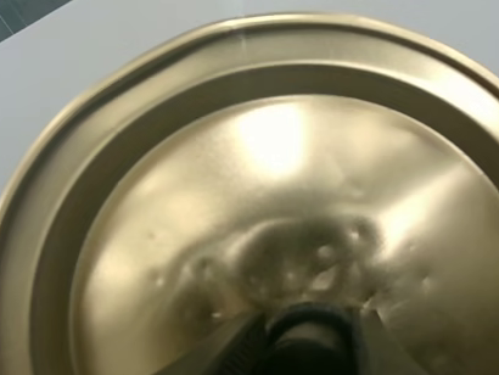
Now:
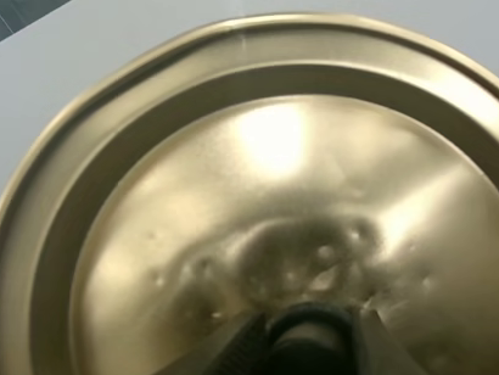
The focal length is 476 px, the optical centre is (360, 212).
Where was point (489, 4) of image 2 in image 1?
[491, 4]
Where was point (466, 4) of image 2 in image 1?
[468, 4]
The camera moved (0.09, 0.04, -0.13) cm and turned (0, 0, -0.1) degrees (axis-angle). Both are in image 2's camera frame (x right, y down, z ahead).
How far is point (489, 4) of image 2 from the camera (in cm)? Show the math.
In image 1: (491, 4)
Lens distortion: small
Without the rotation = (491, 4) rotated by (0, 0, 0.1) degrees = (491, 4)
Parallax in x = 491 - 489 = 2 px, too small to triangulate
Estimated depth ≈ 30.0 cm
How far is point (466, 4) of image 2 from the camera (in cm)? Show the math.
In image 1: (468, 4)
Lens distortion: small
Without the rotation = (468, 4) rotated by (0, 0, 0.1) degrees = (468, 4)
Parallax in x = 468 - 466 = 2 px, too small to triangulate
Estimated depth ≈ 29.9 cm
